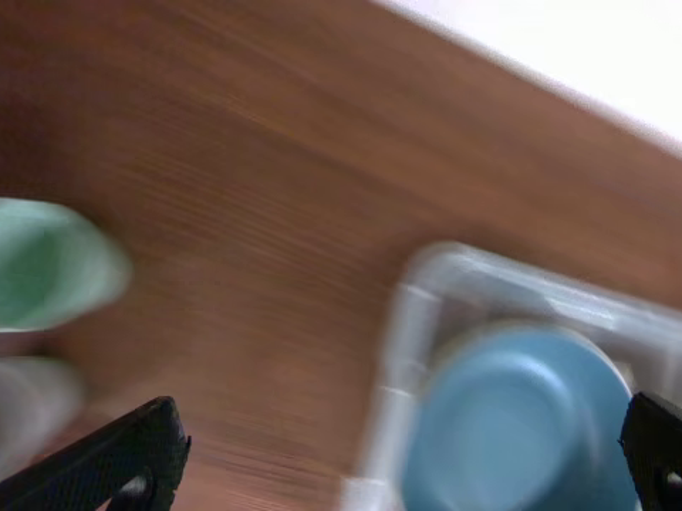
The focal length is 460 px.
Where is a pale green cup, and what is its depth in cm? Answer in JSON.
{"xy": [40, 267], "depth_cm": 32.3}
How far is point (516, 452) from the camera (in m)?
0.391
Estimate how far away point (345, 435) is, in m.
0.384
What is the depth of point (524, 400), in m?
0.394
